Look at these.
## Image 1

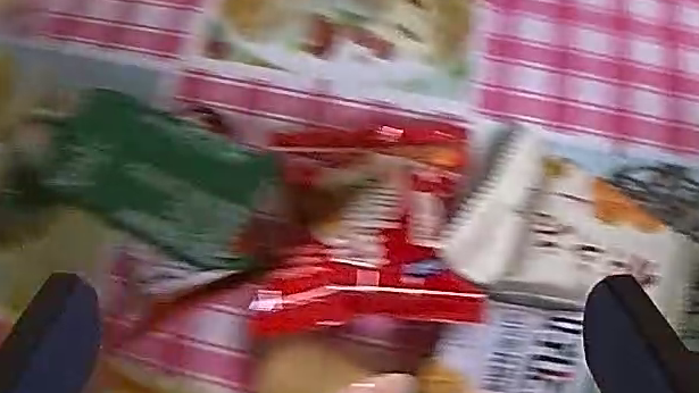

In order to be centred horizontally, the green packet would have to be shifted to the right.
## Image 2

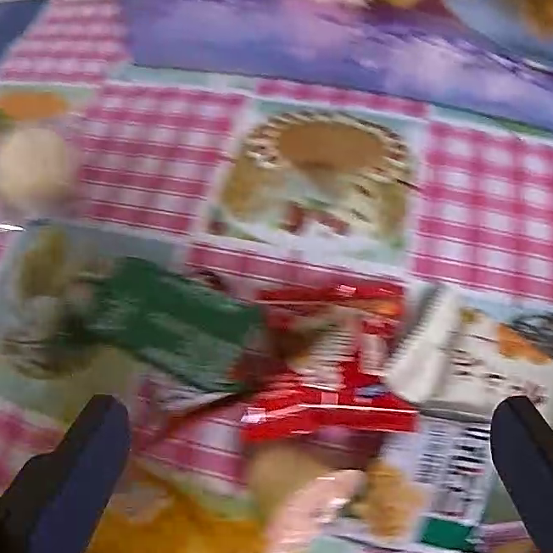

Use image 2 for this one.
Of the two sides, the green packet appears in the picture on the left.
